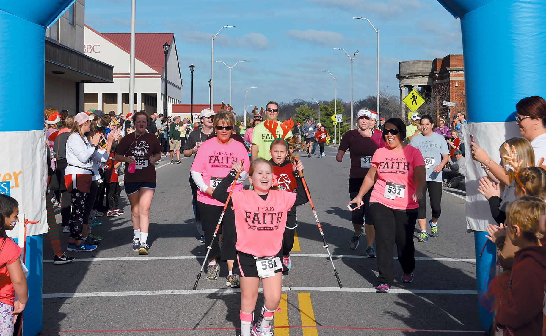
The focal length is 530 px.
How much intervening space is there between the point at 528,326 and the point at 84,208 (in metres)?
6.33

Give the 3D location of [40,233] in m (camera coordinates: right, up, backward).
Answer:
(-1.99, -0.56, -4.57)

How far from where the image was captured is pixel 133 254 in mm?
7637

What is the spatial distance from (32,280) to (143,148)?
11.8 ft

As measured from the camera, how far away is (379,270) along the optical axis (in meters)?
5.83

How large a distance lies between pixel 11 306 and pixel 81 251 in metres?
4.49

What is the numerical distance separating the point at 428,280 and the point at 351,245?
1807 millimetres

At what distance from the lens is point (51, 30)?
2622cm

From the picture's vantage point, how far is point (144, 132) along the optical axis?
8094 millimetres

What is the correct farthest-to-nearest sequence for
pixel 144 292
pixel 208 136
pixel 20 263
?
pixel 208 136
pixel 144 292
pixel 20 263

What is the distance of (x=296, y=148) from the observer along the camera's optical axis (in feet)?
20.7

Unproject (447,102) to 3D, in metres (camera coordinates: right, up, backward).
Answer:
(4.88, 1.83, -14.96)

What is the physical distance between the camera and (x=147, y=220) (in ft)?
25.1

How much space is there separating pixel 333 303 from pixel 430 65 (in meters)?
44.3

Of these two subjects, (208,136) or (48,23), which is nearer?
(48,23)

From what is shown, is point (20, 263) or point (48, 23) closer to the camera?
point (20, 263)

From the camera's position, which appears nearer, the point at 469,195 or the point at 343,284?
the point at 469,195

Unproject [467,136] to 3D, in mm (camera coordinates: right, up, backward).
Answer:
(1743, 284, -4781)

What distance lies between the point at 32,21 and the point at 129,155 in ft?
11.6

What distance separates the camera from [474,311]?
5191 mm

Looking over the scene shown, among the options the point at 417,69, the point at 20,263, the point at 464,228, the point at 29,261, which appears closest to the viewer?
the point at 20,263

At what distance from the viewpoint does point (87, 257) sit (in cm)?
746

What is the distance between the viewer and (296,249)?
26.0 feet
